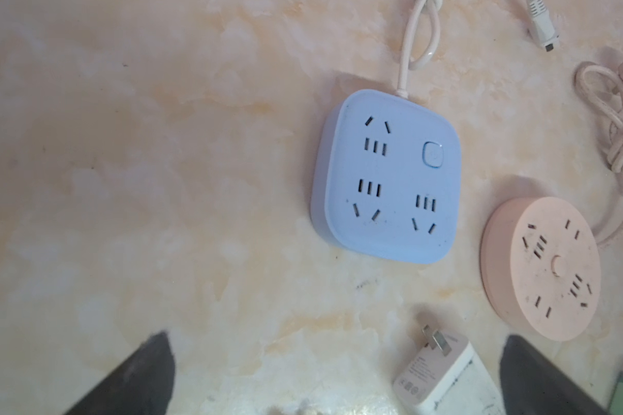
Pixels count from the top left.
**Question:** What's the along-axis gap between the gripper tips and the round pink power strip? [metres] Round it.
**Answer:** about 0.13 meters

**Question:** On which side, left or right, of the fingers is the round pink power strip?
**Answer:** right

